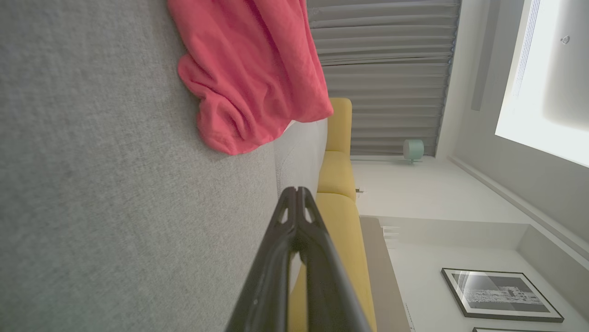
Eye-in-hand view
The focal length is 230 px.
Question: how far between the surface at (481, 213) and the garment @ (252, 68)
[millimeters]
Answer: 2587 millimeters.

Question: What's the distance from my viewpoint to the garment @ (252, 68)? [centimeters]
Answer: 17.6 centimeters.

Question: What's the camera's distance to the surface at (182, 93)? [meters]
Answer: 0.153 meters.

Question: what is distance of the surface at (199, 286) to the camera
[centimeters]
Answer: 17.6 centimeters.

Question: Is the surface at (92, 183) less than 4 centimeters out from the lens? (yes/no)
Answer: No.

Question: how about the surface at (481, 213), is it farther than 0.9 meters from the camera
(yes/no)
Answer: Yes.

